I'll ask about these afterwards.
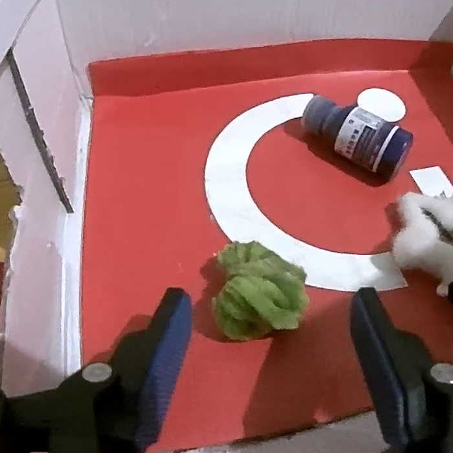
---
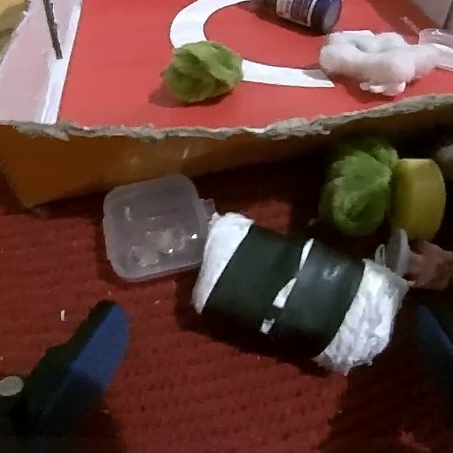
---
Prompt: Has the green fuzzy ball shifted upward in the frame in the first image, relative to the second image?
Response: no

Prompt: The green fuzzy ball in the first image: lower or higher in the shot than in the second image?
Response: lower

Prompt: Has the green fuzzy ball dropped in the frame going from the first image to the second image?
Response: no

